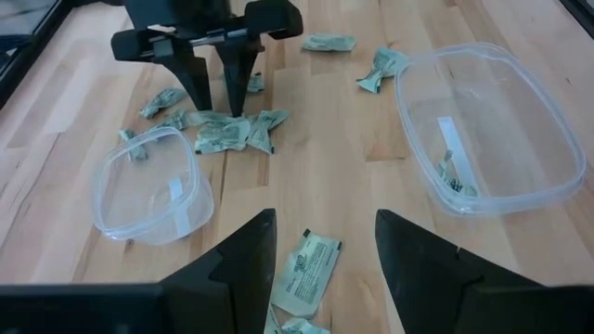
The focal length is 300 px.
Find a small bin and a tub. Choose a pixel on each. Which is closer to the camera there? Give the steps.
Small bin: at (148, 189), depth ≈ 29.5 cm
Tub: at (487, 130), depth ≈ 25.6 cm
Compare the depths: 25.6 < 29.5
Closer: tub
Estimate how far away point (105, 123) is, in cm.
36.2
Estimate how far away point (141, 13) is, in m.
0.235
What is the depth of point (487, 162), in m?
0.240
